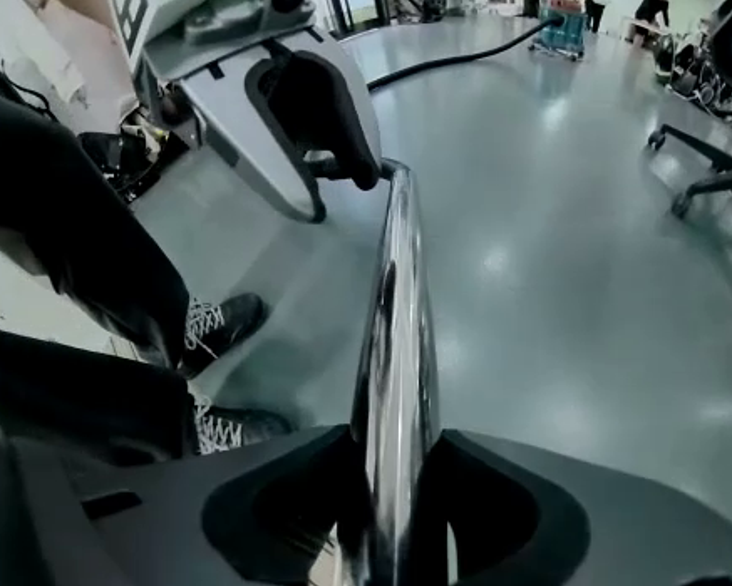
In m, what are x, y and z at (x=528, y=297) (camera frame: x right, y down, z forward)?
(0.290, 0.005, 0.399)

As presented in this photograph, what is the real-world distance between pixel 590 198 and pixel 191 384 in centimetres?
103.5

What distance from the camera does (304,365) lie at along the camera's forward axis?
1.461 ft

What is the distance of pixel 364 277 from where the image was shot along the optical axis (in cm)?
49.9

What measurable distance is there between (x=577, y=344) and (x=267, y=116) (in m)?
0.497

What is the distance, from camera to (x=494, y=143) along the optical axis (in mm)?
632

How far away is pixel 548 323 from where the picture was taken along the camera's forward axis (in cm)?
36.8

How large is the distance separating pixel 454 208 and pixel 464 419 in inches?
17.18

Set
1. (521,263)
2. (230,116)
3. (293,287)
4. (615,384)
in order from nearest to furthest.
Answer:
(230,116) < (615,384) < (521,263) < (293,287)

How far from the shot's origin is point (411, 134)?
0.746 meters

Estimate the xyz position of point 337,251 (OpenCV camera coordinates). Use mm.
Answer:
(-62, -89, 549)

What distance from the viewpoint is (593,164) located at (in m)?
0.520

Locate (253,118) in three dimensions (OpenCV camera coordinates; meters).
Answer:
(-0.060, -0.091, 0.115)

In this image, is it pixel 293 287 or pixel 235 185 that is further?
pixel 235 185

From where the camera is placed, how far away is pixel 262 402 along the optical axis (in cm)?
43.3

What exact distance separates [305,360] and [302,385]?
0.150 feet

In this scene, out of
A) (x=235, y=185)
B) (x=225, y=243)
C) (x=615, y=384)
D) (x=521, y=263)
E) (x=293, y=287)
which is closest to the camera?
(x=615, y=384)

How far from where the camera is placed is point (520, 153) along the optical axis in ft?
1.949

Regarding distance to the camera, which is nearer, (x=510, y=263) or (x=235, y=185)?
(x=510, y=263)

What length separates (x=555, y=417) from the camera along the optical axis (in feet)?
0.976

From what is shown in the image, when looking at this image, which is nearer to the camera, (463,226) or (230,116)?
(230,116)

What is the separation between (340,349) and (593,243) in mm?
566

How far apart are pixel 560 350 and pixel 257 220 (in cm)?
78.2
